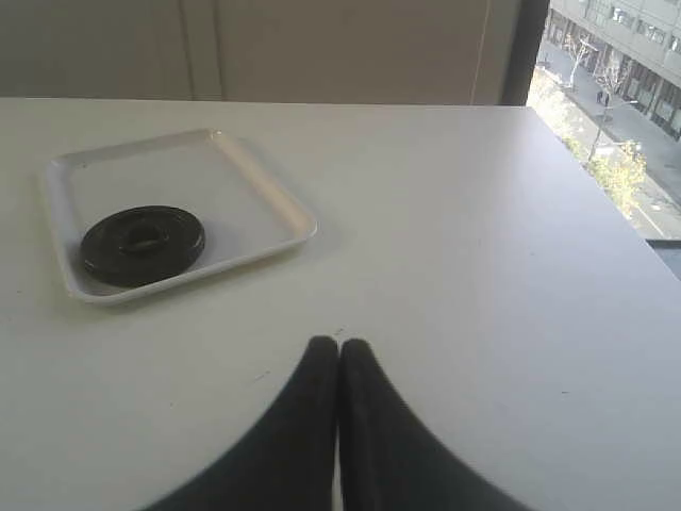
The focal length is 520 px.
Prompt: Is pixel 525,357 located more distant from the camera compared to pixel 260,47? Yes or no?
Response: No

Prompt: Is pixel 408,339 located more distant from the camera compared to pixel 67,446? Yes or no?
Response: Yes

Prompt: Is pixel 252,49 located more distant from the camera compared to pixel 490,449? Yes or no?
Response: Yes

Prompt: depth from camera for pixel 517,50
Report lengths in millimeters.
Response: 761mm

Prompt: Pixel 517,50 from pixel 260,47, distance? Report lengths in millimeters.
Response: 367mm

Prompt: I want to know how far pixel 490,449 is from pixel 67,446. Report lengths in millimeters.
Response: 230mm

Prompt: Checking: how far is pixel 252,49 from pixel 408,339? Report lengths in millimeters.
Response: 512mm

